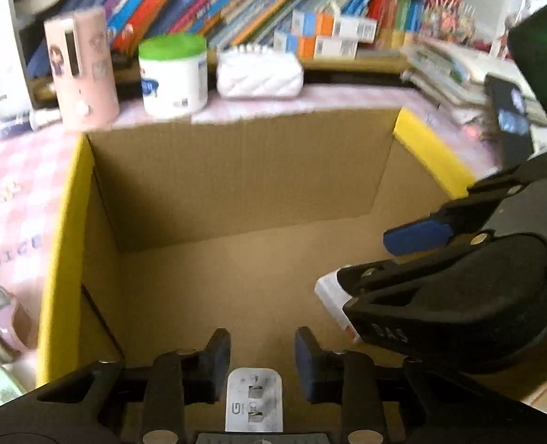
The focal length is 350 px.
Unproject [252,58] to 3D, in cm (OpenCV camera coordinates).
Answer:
(-3.0, -25.0, 49.2)

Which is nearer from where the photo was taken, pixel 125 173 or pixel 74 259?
pixel 74 259

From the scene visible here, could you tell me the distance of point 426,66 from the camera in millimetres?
558

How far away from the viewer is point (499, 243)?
0.10 m

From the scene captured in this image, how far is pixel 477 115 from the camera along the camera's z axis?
0.49 metres

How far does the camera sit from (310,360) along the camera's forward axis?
102mm

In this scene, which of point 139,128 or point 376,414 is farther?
point 139,128

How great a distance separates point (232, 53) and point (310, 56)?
0.16m

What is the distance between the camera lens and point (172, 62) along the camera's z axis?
1.319 feet

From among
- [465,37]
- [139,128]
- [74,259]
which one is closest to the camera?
[74,259]

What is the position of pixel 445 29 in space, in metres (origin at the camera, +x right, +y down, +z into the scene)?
(0.368, -0.421, 0.603)

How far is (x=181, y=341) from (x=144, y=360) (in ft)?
0.10

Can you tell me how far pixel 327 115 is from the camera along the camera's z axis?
25.0 centimetres

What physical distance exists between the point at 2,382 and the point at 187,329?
147 mm

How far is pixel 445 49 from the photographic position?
0.50 meters

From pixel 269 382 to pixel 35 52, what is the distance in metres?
0.63

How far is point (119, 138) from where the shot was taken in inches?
8.28

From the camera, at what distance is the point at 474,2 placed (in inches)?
24.21

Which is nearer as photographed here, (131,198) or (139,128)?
(139,128)

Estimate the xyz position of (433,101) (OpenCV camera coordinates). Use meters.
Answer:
(0.302, -0.233, 0.589)

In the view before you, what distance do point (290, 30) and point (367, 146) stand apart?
40.2cm

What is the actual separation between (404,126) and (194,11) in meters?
0.45

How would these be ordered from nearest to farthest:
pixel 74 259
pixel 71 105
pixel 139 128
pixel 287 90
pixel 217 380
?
1. pixel 217 380
2. pixel 74 259
3. pixel 139 128
4. pixel 71 105
5. pixel 287 90
